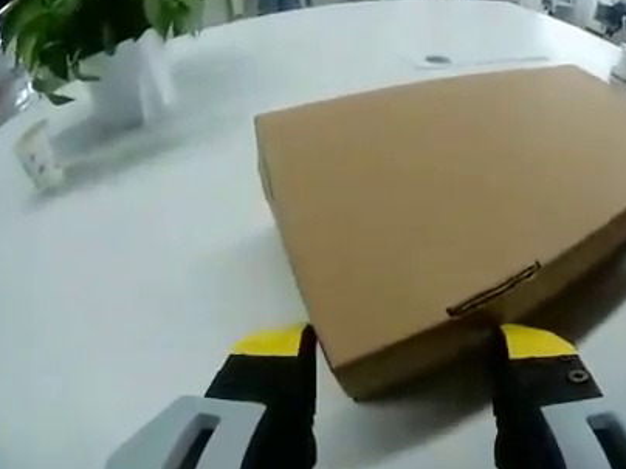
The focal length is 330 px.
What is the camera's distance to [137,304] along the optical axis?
227mm

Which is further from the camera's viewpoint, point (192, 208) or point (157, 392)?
point (192, 208)

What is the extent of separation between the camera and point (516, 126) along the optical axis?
0.505ft

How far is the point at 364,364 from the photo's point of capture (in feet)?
0.32

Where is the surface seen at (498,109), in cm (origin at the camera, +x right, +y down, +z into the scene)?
(11.1, -7.6, 16.7)

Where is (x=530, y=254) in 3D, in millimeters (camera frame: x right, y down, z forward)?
(79, 10, 102)

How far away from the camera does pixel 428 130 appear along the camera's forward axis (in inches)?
6.27

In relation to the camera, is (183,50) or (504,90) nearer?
(504,90)

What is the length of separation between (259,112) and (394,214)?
312 millimetres

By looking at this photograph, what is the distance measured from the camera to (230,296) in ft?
0.73

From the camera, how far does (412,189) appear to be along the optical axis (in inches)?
5.26

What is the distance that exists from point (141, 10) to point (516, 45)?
2.198 ft

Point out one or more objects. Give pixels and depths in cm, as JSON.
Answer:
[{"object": "shoe box", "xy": [470, 201], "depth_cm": 12.4}, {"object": "white round table", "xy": [120, 246], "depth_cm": 26.9}]

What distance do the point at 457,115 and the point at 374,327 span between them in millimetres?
135

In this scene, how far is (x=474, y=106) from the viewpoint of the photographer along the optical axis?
0.17 meters

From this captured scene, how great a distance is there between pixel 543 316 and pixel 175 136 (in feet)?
1.38

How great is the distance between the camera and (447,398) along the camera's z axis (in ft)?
0.50

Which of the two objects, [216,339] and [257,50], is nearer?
[216,339]
